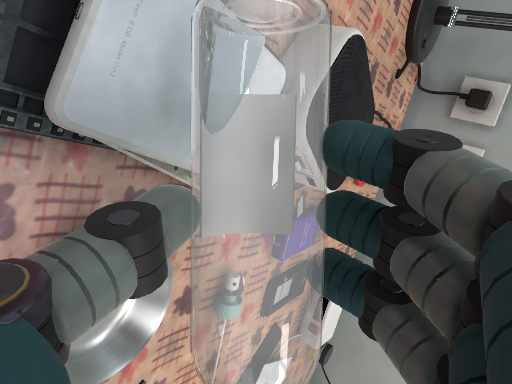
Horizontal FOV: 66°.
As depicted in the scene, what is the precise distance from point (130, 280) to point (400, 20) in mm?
623

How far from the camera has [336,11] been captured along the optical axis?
0.449 m

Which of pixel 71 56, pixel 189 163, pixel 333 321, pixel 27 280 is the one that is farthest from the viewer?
pixel 333 321

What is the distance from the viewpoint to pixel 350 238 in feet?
0.603

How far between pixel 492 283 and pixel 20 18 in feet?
0.735

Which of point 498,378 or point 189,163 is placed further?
point 189,163

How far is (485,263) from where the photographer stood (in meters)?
0.101

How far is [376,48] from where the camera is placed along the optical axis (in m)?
0.580

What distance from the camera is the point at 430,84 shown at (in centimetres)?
83.2

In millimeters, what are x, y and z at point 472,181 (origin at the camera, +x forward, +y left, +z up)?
(123, -68, 3)

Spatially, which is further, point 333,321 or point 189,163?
point 333,321

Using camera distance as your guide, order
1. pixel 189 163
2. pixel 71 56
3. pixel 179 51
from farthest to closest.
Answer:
pixel 189 163, pixel 179 51, pixel 71 56

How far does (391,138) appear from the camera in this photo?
0.518ft

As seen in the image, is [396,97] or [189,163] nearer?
[189,163]

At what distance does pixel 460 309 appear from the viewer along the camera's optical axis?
13.1cm

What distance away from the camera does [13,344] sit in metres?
0.104

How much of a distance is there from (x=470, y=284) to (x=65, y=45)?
202mm

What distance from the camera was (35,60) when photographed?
20.4cm

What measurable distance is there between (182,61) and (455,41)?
2.491 feet

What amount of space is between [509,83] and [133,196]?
2.527ft

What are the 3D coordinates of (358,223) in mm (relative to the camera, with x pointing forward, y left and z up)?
(179, -47, -14)

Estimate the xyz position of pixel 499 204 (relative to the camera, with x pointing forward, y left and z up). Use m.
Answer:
(0.109, -0.067, -0.003)

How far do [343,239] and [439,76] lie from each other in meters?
0.769
